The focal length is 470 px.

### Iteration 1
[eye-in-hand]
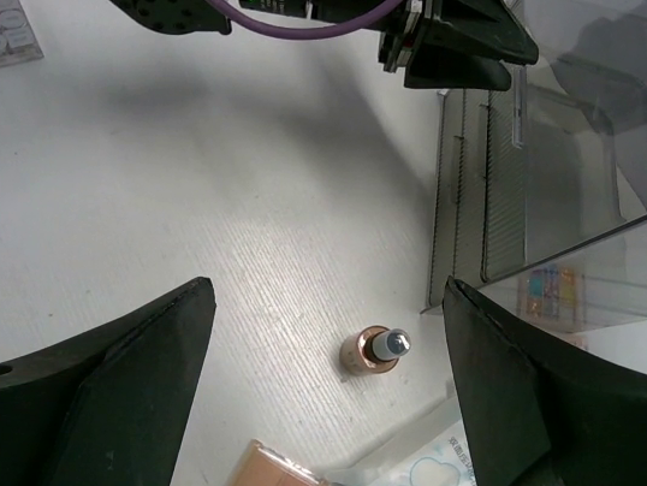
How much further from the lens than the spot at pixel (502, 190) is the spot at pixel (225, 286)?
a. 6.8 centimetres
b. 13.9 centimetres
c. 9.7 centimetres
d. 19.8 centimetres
a. 6.8 centimetres
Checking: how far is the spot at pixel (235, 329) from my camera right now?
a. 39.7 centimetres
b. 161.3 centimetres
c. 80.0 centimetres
a. 39.7 centimetres

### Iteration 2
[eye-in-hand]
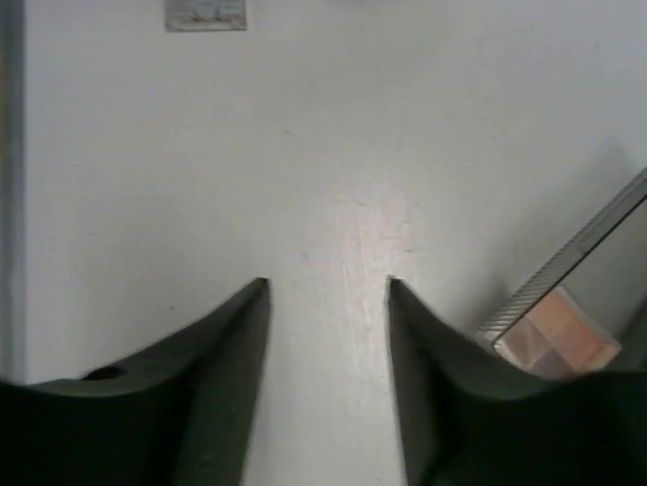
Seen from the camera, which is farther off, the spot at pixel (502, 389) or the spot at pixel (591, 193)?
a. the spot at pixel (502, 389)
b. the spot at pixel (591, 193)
b. the spot at pixel (591, 193)
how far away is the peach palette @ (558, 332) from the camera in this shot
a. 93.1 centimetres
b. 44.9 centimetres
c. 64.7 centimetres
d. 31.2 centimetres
d. 31.2 centimetres
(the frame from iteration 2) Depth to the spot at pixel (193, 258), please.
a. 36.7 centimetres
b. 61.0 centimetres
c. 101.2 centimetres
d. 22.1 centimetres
a. 36.7 centimetres
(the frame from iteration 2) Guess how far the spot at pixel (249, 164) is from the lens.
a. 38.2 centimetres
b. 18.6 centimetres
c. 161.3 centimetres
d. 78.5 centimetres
a. 38.2 centimetres
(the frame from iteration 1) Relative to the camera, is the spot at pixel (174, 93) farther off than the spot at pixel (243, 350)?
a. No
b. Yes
b. Yes
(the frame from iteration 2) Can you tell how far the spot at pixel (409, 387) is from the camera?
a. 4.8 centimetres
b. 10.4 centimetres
b. 10.4 centimetres
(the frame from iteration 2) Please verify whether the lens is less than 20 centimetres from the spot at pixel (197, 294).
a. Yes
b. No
b. No
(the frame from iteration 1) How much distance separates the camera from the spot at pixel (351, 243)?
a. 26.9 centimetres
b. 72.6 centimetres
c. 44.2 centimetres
c. 44.2 centimetres
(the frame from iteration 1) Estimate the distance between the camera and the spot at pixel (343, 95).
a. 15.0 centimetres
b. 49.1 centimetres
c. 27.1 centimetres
b. 49.1 centimetres
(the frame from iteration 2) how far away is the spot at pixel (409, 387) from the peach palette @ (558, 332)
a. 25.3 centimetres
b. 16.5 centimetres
a. 25.3 centimetres
